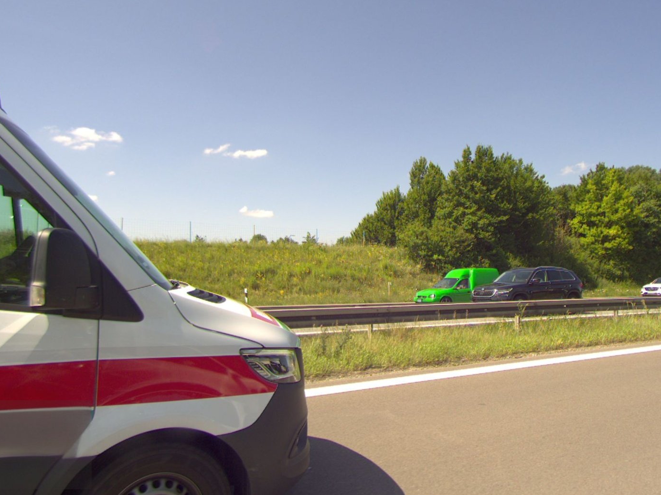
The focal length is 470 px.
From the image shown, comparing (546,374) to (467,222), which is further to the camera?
(467,222)

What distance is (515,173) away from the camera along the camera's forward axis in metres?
45.4

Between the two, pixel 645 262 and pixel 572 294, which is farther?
pixel 645 262

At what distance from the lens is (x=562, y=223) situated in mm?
49408

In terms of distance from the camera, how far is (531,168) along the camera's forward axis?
42862mm

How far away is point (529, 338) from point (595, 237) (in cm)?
5090

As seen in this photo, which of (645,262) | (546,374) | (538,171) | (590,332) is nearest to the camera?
(546,374)

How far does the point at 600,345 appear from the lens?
28.6 ft

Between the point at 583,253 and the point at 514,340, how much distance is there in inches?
1812

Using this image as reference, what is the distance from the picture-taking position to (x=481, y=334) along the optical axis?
8.65 m

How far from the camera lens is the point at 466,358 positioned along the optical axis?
7370 millimetres

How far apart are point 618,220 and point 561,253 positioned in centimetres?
893

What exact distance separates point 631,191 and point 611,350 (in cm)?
5378

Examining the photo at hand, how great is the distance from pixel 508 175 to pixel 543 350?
133 feet

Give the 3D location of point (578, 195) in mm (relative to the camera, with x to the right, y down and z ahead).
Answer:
(30250, -5903, 53991)

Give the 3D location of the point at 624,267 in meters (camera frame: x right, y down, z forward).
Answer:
(33.19, 2.10, 49.59)

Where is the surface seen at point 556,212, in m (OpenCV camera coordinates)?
(27.28, -3.92, 53.47)

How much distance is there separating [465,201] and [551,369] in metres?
37.8

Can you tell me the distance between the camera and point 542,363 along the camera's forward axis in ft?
23.2

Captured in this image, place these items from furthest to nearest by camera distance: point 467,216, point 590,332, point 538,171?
point 538,171, point 467,216, point 590,332

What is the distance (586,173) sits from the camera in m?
54.4

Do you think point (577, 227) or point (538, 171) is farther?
point (577, 227)

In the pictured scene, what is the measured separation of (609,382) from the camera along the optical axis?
5.85m
